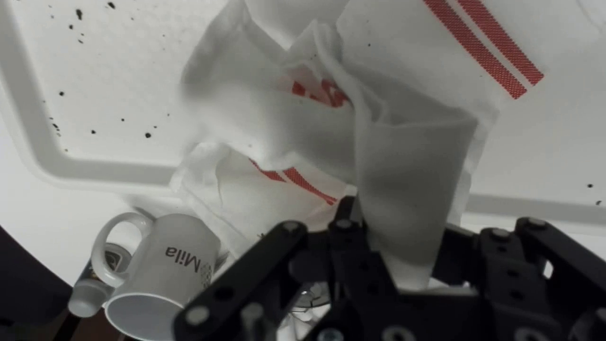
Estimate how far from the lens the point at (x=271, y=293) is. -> Maybe 104 mm.
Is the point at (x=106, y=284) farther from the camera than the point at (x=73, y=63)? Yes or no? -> yes
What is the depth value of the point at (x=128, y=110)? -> Its depth is about 290 mm.
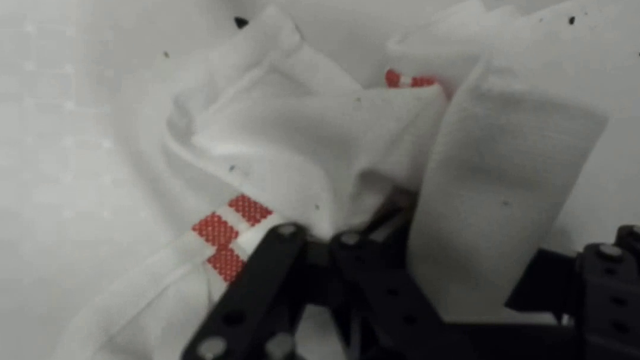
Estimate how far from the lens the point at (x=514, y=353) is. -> Maybe 87 mm.
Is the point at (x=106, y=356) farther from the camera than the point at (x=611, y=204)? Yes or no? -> no
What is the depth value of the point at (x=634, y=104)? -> Its depth is about 175 mm.
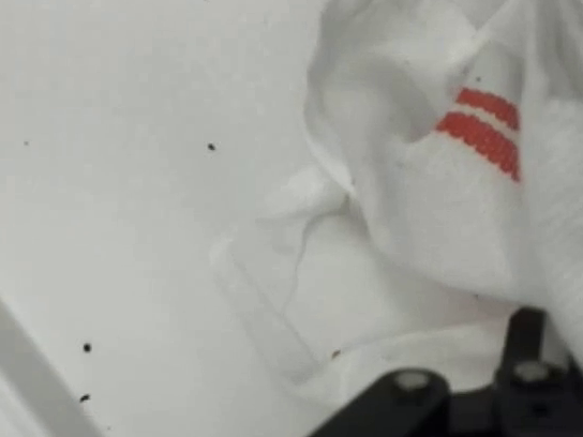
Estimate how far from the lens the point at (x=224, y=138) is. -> Maybe 351 mm.
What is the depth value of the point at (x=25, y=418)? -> Its depth is about 387 mm.
